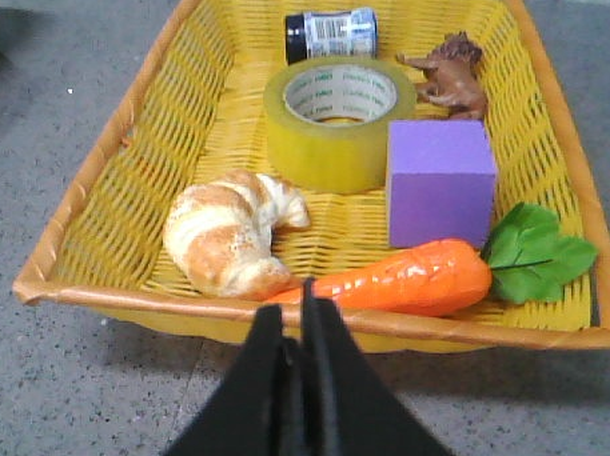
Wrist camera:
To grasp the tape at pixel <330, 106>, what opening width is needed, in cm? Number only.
8.4
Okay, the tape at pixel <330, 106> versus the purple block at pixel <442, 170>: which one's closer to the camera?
purple block
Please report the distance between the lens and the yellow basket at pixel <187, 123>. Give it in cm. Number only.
50.1
